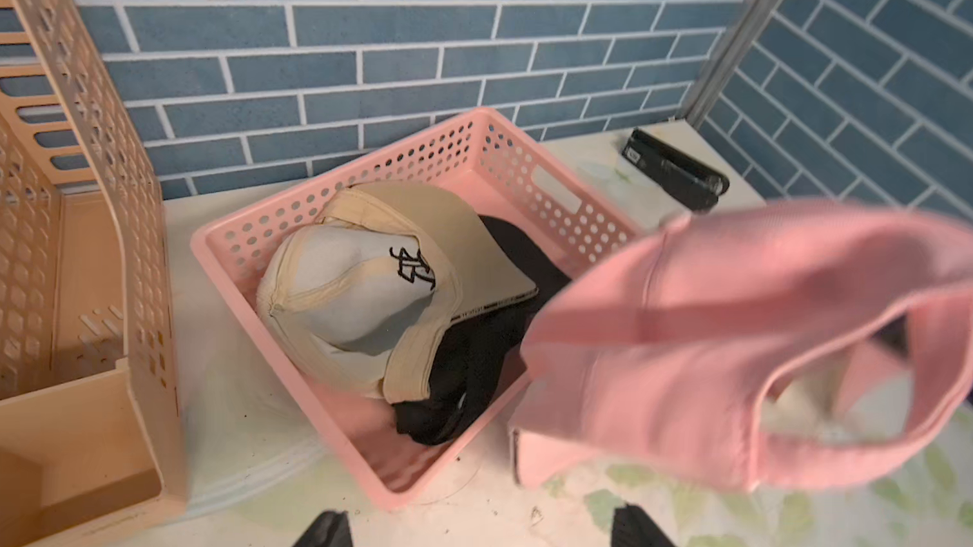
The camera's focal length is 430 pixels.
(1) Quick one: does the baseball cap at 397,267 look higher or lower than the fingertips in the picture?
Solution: higher
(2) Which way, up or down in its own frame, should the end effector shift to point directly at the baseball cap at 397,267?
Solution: down
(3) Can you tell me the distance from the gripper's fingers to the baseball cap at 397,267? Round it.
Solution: 30 cm
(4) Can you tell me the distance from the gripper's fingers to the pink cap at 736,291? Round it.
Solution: 15 cm
